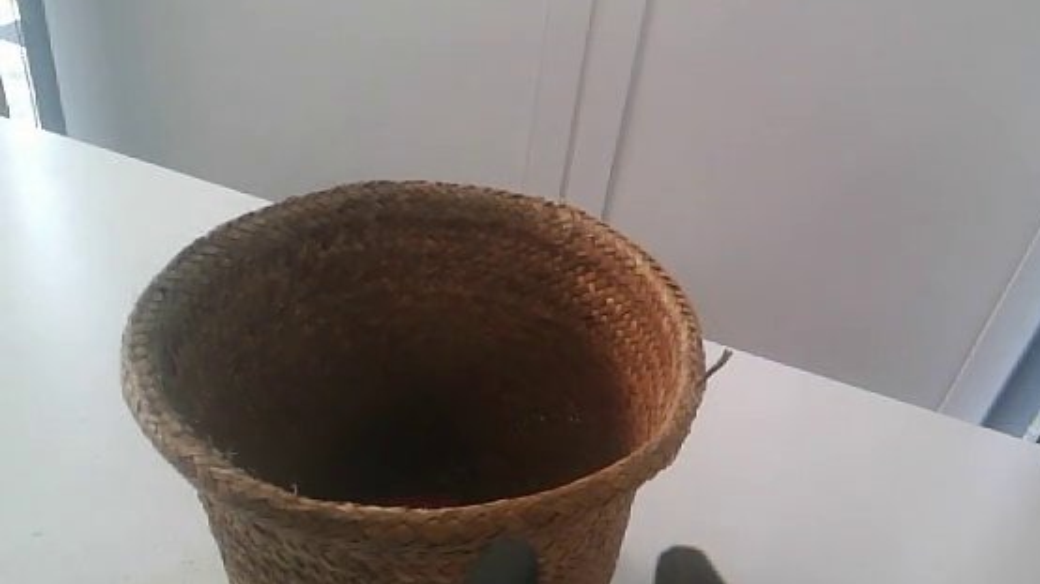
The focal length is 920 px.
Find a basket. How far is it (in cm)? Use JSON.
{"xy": [389, 378], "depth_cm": 58.2}
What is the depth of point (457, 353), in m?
0.585
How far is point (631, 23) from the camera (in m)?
1.067
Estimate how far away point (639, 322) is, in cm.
49.9
